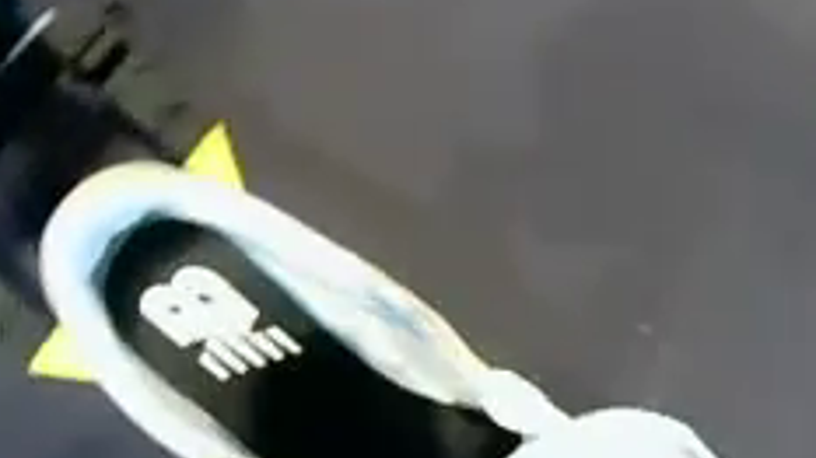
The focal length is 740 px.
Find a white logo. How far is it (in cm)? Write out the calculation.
Position in the image: (190, 305)
Endpoints: (165, 283), (265, 366)
Size in the image = √((265 − 165)² + (366 − 283)²) = 130 px
True size ≈ 5.0 cm
Depth = focal length × true size ÷ size in the image = 740 × 5.0 ÷ 130 = 28.5 cm
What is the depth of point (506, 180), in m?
0.34
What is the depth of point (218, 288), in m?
0.27
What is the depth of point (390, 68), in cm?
33.2
